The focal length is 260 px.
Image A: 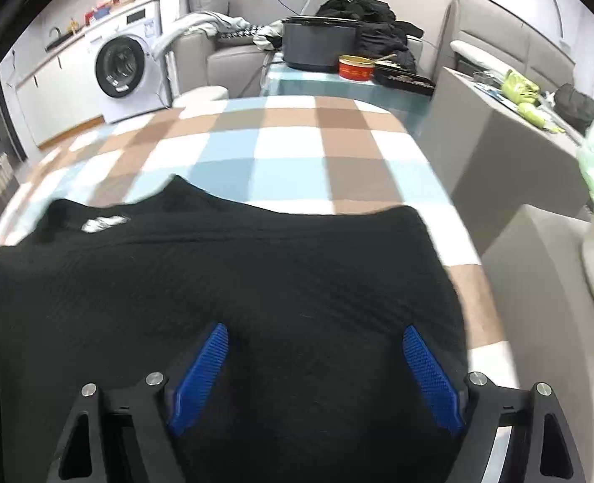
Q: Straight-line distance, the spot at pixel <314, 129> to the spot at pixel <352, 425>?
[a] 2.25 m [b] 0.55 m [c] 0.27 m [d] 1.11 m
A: c
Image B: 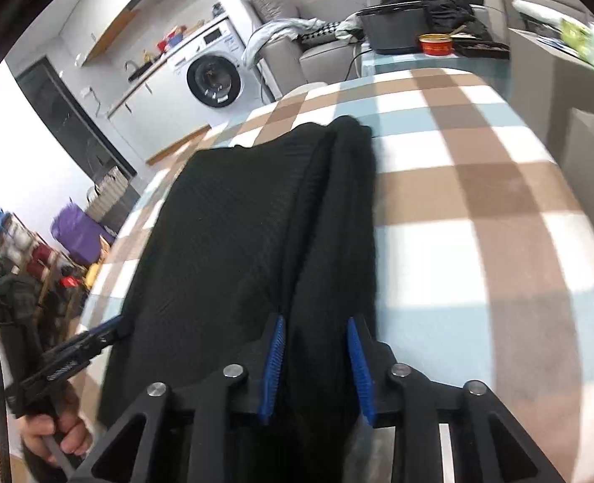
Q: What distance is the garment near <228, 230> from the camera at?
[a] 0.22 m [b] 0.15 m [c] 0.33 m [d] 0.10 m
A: a
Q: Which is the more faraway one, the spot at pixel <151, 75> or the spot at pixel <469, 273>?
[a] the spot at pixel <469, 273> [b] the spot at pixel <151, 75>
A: b
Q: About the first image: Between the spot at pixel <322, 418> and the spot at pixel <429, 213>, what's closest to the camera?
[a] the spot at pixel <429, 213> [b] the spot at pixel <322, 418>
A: b
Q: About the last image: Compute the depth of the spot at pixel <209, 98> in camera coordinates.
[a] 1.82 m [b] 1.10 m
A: a
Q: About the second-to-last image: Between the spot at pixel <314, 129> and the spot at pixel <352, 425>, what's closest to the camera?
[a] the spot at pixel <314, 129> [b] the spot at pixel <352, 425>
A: b
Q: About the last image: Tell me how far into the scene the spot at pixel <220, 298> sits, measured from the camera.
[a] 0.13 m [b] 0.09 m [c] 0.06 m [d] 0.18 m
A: d
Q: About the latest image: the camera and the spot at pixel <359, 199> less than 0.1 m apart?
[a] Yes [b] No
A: b
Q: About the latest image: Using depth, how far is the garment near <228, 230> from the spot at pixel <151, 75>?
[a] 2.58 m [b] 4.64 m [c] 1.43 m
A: a
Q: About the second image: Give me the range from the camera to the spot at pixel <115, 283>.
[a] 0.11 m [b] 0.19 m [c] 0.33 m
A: c
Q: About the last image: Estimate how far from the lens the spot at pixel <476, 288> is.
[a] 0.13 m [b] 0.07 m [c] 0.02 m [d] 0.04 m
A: a
